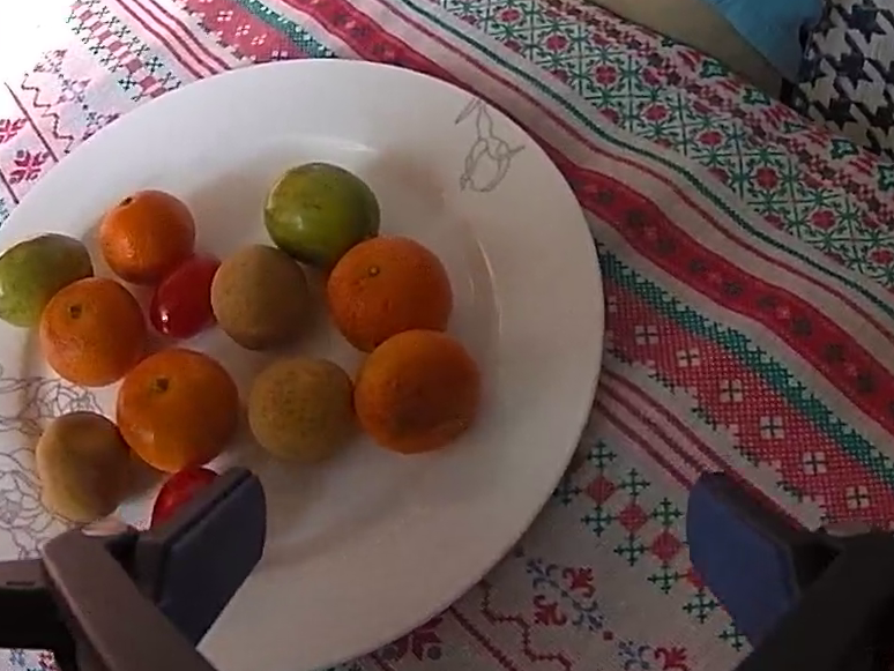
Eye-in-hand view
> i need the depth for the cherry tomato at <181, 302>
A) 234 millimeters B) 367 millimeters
A)
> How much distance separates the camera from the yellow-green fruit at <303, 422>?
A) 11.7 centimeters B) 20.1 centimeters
B)
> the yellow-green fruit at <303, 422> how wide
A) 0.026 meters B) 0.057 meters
A)
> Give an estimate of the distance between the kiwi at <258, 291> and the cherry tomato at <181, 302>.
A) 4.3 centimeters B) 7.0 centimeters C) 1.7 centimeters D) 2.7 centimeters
D)
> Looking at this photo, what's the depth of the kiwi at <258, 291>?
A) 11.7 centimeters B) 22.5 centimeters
B)
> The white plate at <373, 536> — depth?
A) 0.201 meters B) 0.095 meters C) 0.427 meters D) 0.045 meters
A)
